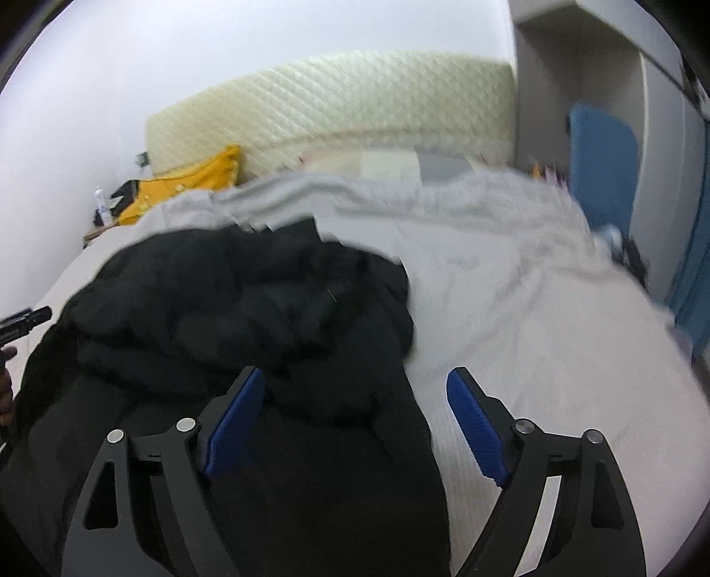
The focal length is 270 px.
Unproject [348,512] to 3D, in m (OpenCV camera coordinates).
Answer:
(-0.004, 0.138, 0.133)

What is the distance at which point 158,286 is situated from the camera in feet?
0.638

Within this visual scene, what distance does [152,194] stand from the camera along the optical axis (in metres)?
0.913

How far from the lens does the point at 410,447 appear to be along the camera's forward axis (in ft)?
0.546

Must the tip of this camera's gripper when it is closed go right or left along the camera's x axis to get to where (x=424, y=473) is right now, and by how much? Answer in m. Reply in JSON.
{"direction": "right", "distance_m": 0.046}

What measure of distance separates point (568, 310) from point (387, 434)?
0.307 meters

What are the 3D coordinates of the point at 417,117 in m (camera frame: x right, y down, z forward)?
(0.243, -0.684, 0.874)

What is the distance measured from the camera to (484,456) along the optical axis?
0.227 ft

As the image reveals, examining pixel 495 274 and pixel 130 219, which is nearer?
pixel 495 274

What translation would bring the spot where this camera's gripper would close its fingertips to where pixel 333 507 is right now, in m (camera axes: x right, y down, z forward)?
(-0.014, 0.099, 0.008)

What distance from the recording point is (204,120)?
913 mm

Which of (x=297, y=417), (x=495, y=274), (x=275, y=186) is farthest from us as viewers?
(x=275, y=186)

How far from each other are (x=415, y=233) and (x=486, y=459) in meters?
0.453

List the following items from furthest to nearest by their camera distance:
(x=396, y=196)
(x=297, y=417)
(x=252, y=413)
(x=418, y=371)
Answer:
1. (x=396, y=196)
2. (x=418, y=371)
3. (x=297, y=417)
4. (x=252, y=413)

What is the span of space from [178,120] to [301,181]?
95.6 centimetres

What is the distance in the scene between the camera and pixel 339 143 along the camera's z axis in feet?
3.175

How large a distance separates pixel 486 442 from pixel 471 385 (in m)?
0.026

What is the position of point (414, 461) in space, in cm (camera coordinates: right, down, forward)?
(4.1, 11.3, 15.9)

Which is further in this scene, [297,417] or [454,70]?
[454,70]

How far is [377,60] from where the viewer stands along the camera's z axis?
2.480ft

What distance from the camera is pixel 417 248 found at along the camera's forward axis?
44.4 centimetres

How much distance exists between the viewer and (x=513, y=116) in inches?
31.75

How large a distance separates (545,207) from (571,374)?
0.513 meters

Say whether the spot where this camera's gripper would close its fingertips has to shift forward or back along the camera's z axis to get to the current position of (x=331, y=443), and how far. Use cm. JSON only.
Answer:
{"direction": "forward", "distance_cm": 4.5}

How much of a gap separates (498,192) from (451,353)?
19.71 inches

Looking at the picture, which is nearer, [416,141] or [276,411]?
[276,411]

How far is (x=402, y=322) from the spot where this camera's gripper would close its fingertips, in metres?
0.127
